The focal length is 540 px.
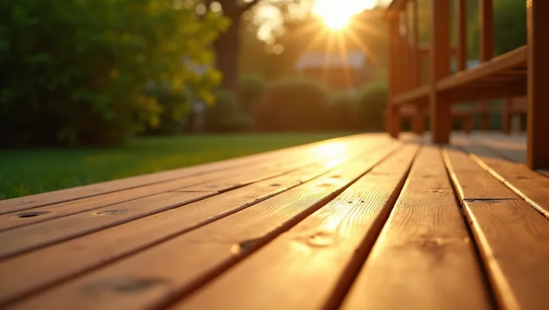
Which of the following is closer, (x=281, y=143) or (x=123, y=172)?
(x=123, y=172)

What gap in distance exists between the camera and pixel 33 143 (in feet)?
21.8

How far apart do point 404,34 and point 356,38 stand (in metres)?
30.6

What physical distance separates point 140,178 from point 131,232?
1.03 m

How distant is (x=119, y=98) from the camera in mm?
6207

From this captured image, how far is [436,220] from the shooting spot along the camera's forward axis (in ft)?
3.22

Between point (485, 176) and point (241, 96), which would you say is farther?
point (241, 96)

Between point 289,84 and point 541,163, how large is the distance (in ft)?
44.7

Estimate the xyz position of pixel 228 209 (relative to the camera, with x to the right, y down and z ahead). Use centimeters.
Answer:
(-9, 11, 109)

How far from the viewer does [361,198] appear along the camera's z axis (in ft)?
4.10

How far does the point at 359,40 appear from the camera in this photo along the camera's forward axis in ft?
114

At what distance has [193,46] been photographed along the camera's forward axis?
6.84 m

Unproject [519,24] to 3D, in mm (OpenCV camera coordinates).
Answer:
(1498, -798, 3309)

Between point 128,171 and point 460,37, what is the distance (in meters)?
2.07

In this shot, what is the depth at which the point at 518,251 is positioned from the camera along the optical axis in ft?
2.45

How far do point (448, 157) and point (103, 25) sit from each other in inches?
178

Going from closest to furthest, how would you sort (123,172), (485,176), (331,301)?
(331,301), (485,176), (123,172)

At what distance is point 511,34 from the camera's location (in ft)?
12.2

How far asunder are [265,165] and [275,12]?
783 inches

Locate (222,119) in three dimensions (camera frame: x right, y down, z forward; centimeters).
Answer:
(-137, -93, 1432)

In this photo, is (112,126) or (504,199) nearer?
(504,199)

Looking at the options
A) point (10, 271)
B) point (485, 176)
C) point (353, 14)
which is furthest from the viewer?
point (353, 14)

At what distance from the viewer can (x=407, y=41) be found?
5.11 metres
